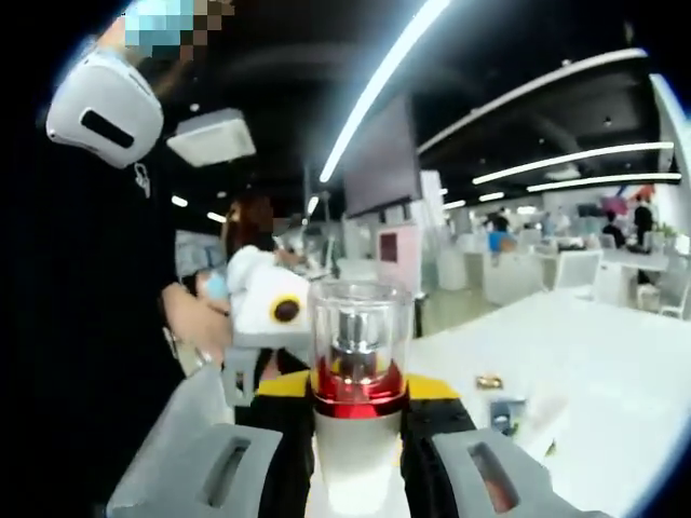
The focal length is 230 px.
depth at point (x=487, y=128) - 2.7 m
proximity winner point (x=334, y=135) vs point (x=266, y=176) - point (x=334, y=135)
estimated depth of point (x=321, y=127) - 2.8 m
